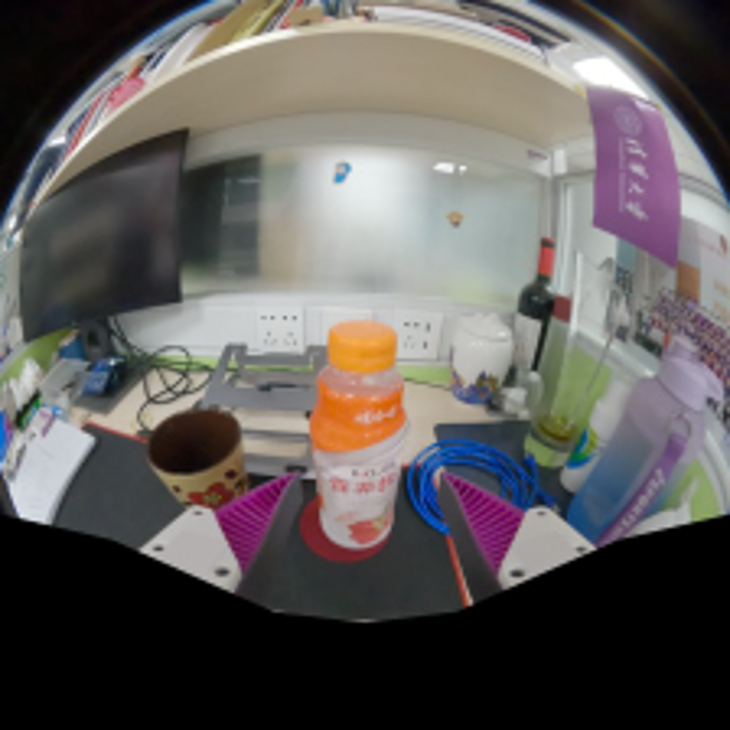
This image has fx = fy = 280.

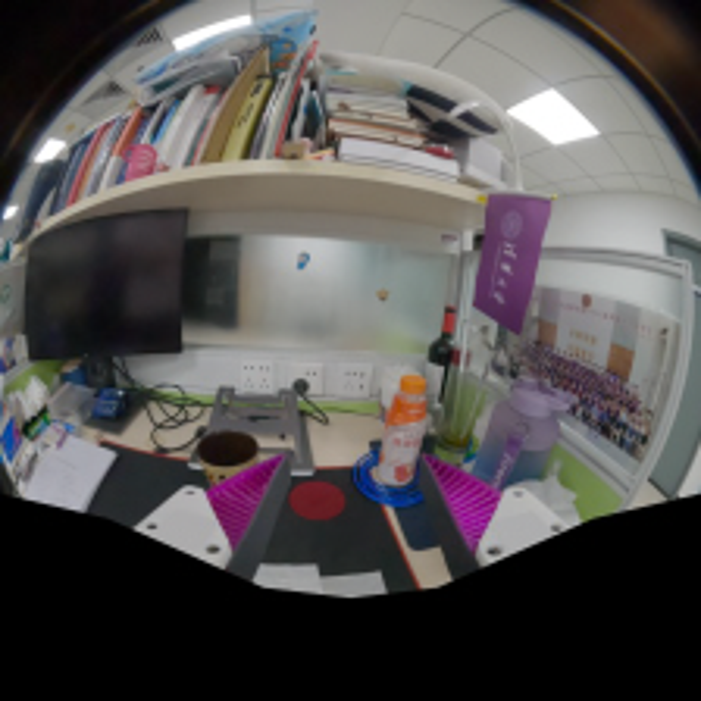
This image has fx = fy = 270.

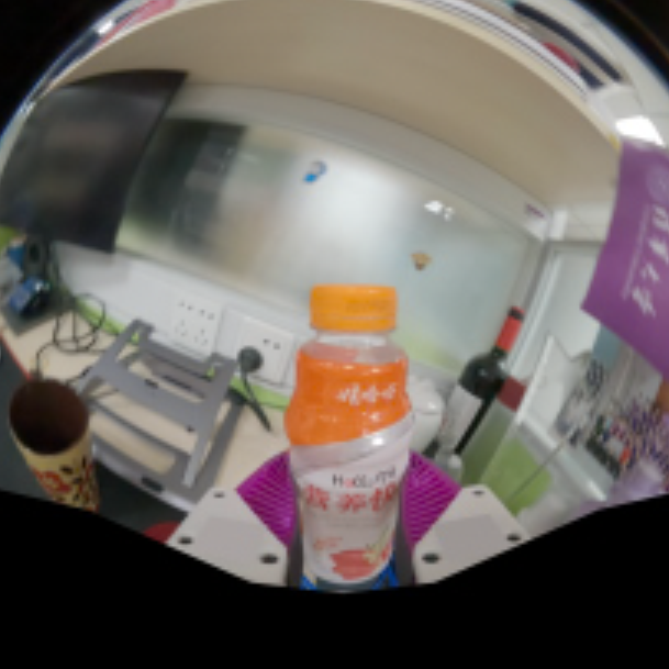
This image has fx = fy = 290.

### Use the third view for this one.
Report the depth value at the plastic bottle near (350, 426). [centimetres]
about 9.4 centimetres

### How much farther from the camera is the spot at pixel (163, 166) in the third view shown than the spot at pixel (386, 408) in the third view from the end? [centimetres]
19.0 centimetres

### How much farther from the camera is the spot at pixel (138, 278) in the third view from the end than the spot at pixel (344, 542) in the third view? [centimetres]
25.1 centimetres

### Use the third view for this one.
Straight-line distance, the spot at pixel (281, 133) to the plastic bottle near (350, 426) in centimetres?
about 41.5 centimetres

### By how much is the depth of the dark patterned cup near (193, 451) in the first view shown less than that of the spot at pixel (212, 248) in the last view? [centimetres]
16.0 centimetres

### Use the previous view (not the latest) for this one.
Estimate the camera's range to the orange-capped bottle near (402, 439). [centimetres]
about 36.9 centimetres

